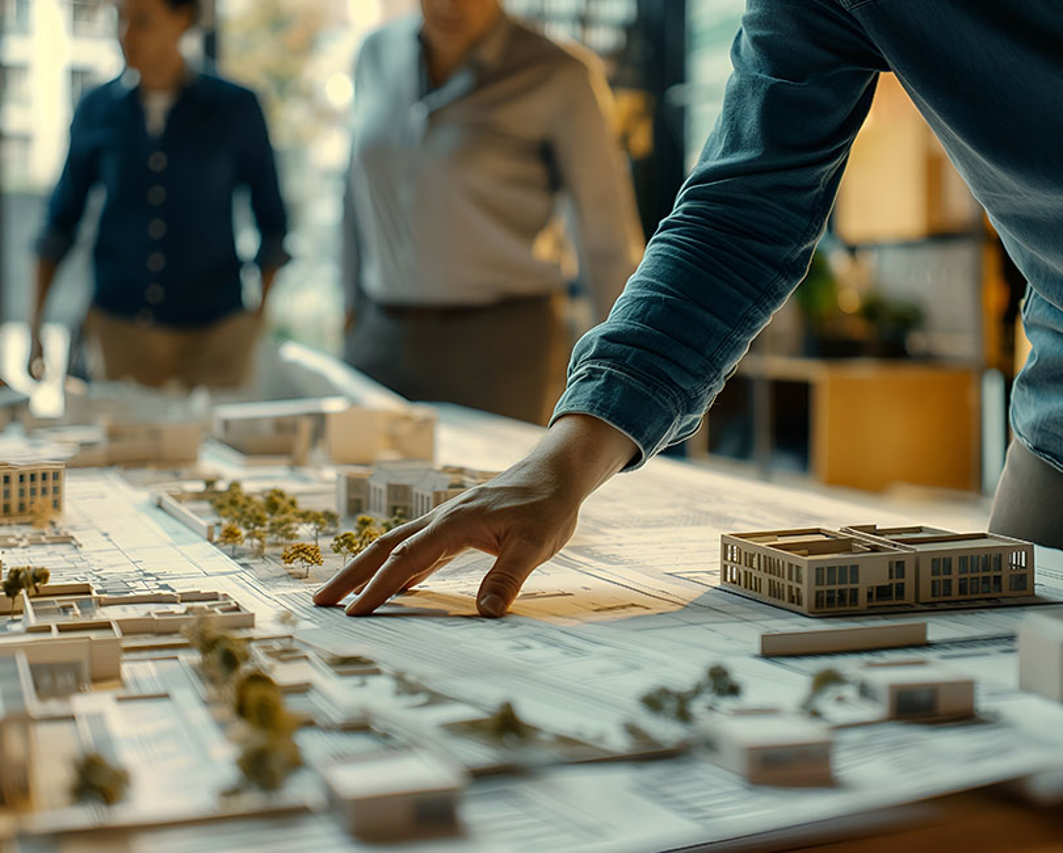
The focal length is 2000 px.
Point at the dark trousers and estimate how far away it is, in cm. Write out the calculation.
Location: (467, 354)
Edges: (347, 344), (567, 360)
Size in pixels = √((567 - 347)² + (360 - 344)²) = 221 px
Physical size ≈ 33.1 cm
Depth = focal length × physical size / size in pixels = 2000 × 33.1 / 221 = 299.5 cm
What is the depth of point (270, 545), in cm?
181.2
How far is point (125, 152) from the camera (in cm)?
307.9
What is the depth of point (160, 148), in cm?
309.5
